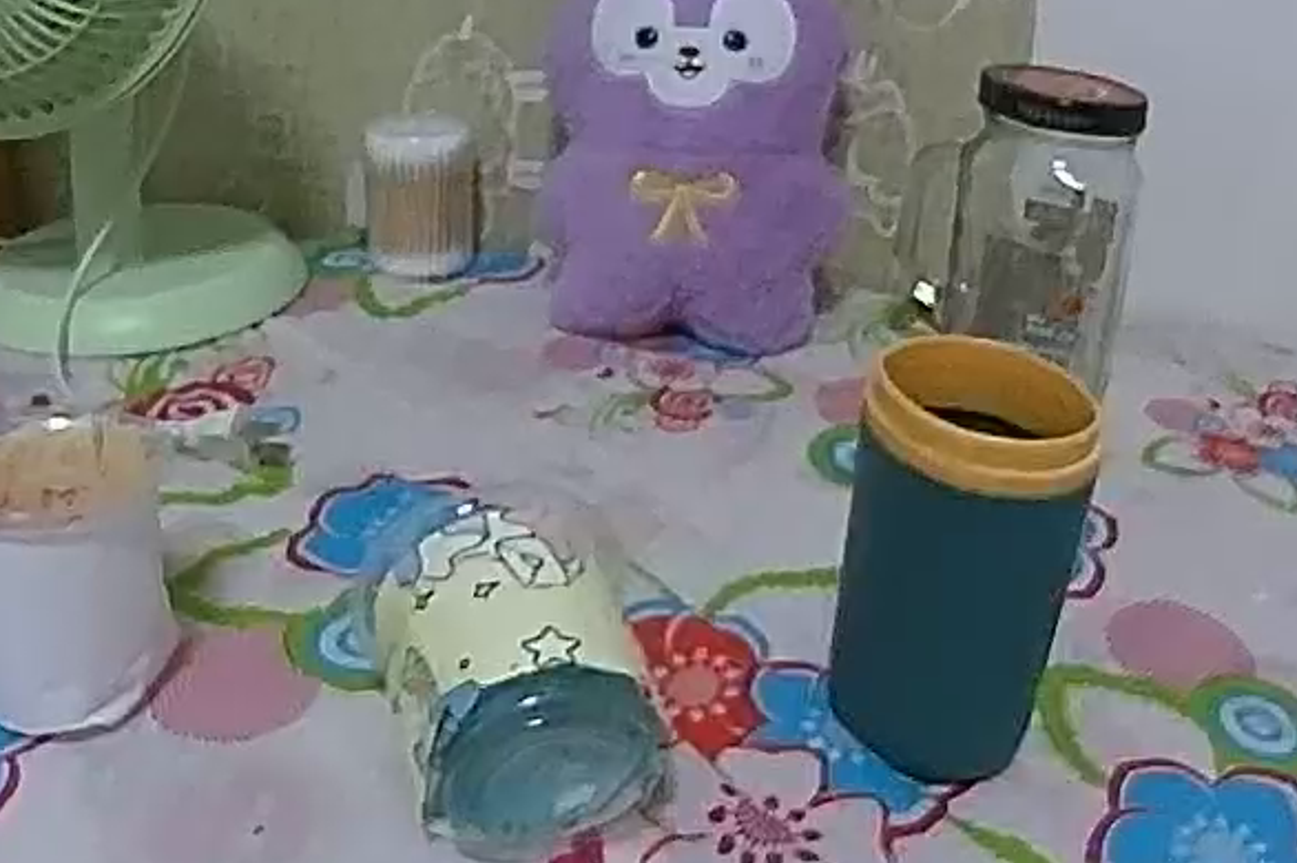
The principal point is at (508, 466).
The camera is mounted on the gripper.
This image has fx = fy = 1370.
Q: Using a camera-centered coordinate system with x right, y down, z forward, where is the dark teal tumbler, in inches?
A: (4.3, -0.6, 12.1)
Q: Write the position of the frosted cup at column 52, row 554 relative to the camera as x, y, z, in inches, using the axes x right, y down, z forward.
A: (-4.7, 0.6, 13.5)
